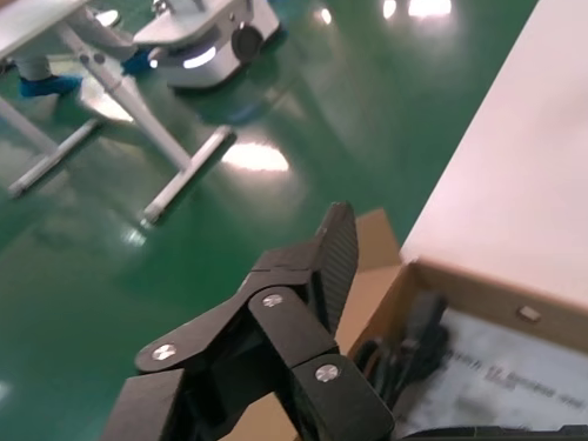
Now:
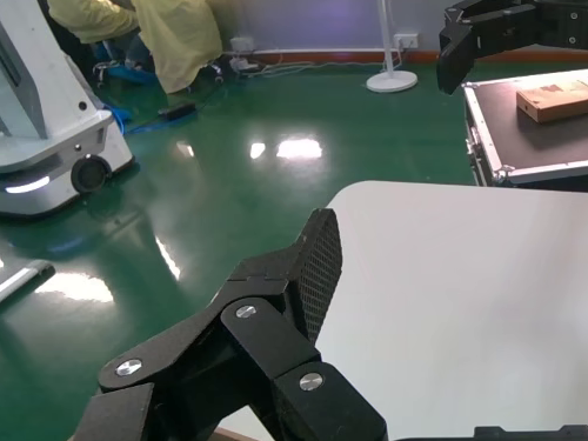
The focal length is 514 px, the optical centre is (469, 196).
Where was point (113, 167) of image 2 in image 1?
[265, 35]
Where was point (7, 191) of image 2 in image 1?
[184, 66]
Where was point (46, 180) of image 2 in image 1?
[213, 52]
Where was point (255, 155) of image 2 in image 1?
[388, 14]
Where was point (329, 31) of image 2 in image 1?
out of view
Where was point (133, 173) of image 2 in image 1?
[283, 40]
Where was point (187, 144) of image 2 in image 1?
[324, 7]
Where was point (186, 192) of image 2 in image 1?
[334, 54]
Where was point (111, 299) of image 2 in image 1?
[285, 162]
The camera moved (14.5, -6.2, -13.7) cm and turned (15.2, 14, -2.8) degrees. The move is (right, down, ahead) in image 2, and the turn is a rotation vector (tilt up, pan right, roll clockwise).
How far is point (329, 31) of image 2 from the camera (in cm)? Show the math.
Match in image 1: out of view, so can't triangulate
Estimated depth ≈ 360.9 cm
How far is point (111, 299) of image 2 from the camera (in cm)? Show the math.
Match in image 1: (285, 162)
Lens distortion: small
Without the rotation = (285, 162) rotated by (-15.2, -14, 2.8) degrees = (120, 291)
Shift in x = 120 − 111 = 9 px, too small to triangulate
Estimated depth ≈ 173.1 cm
